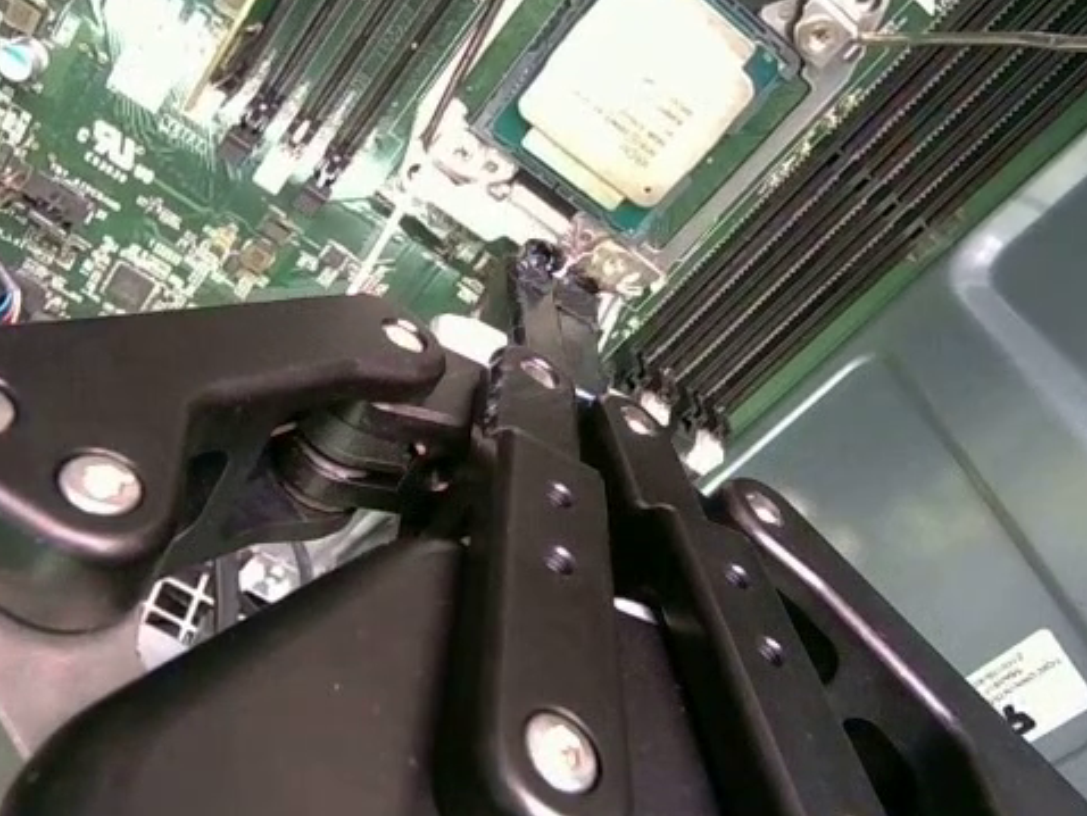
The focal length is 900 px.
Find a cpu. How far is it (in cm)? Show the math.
Location: (653, 85)
Edges: (565, 176), (711, 7)
Size in pixels = √((711 − 565)² + (176 − 7)²) = 223 px
Actual size ≈ 4.8 cm
Distance from the camera = focal length × actual size ÷ size in pixels = 900 × 4.8 ÷ 223 = 19.4 cm
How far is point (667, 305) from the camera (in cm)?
23.8
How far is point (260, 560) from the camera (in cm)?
31.0
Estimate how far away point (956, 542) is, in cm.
18.1
